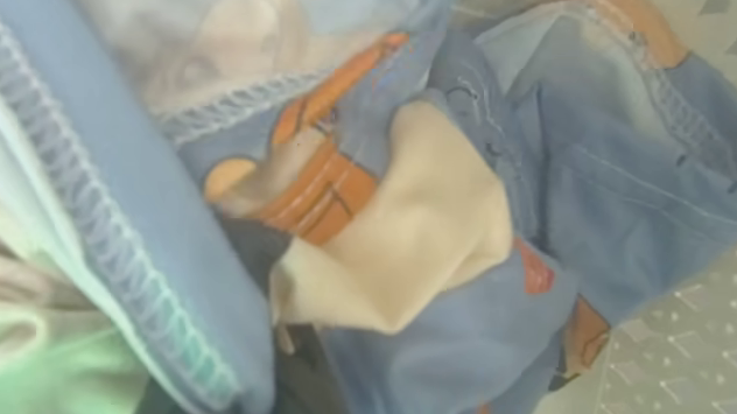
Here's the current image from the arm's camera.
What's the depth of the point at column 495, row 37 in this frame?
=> About 14.6 centimeters
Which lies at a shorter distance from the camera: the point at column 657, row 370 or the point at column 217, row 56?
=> The point at column 217, row 56
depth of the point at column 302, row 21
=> About 9.3 centimeters
